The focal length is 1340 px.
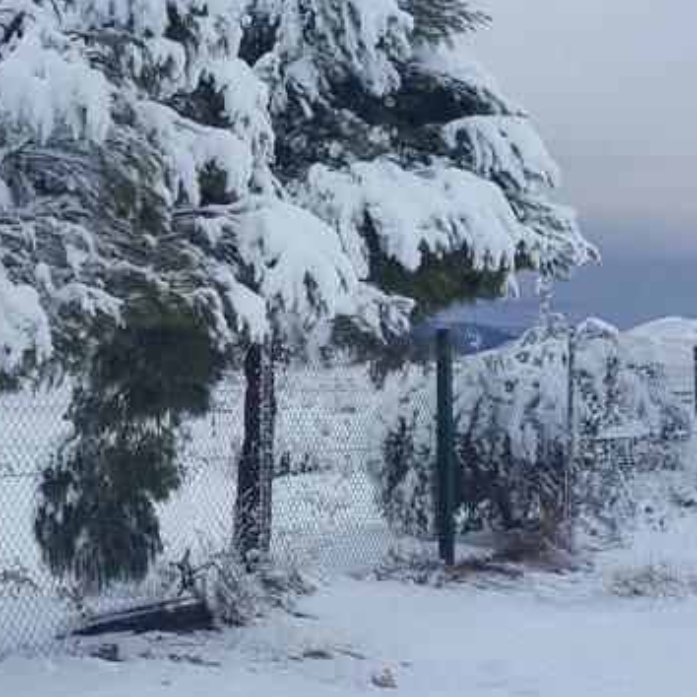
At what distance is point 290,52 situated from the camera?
9.41 meters

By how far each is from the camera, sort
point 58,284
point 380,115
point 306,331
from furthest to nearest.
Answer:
point 380,115 > point 306,331 > point 58,284

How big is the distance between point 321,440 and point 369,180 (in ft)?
6.65

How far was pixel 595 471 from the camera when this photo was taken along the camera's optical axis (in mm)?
11852

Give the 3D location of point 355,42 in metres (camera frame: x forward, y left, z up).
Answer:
(9.09, -0.05, 2.09)

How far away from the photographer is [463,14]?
10018 mm

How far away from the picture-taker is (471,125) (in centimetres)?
982

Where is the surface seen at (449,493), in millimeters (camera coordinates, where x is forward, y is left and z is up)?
(10341, -760, -1094)

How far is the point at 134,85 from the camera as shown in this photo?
6.39m

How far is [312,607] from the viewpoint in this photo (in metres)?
8.38

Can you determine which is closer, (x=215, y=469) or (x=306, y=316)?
(x=306, y=316)

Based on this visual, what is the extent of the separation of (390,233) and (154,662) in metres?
3.12

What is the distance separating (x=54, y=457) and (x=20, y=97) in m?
3.05

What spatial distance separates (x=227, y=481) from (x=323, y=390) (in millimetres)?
932

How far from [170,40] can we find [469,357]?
19.3 feet

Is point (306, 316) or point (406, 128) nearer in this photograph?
point (306, 316)

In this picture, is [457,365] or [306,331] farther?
[457,365]

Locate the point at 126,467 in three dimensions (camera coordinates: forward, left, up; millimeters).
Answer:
(8153, 1357, -732)

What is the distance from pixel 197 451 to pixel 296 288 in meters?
2.46

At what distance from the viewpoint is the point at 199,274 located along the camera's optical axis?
665cm

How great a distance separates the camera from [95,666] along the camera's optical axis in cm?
654

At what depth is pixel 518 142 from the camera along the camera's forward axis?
9.91 meters

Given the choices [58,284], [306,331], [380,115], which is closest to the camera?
[58,284]
